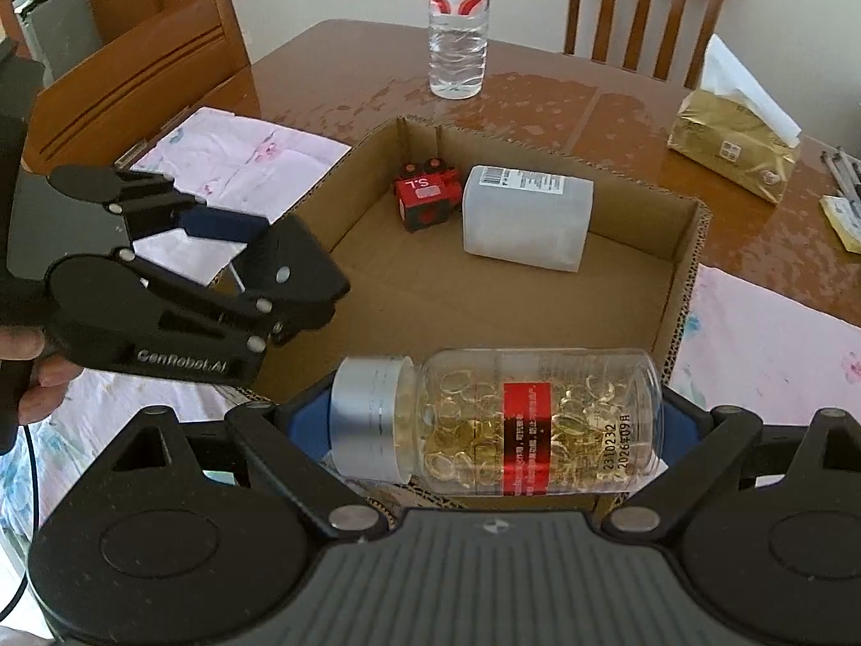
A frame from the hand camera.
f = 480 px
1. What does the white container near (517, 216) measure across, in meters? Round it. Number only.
0.08
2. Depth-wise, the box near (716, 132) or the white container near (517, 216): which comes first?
white container
